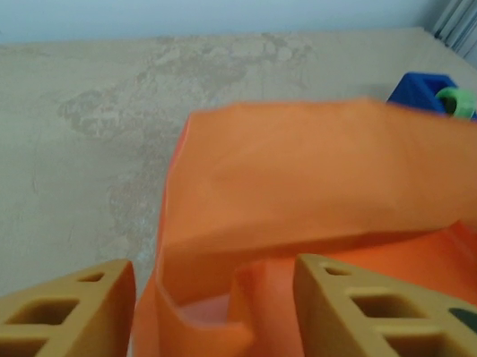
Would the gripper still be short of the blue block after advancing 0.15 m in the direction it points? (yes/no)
Yes.
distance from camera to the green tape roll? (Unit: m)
0.369 m.
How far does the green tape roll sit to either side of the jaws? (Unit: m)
0.264 m to the right.
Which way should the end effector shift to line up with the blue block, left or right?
Right.
